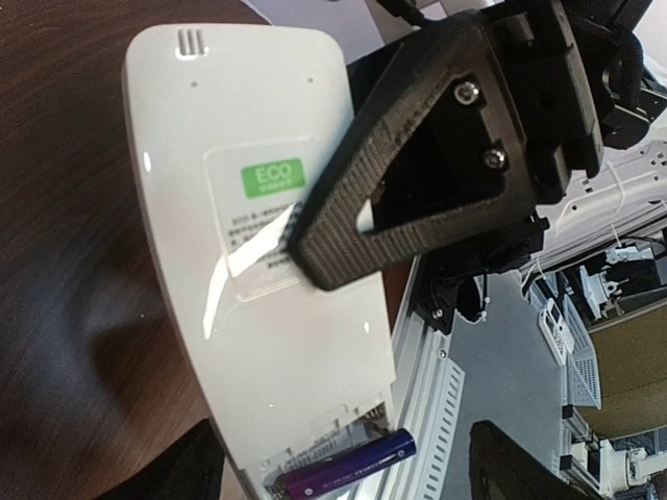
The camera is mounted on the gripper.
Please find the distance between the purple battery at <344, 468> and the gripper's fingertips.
Approximately 0.3 in
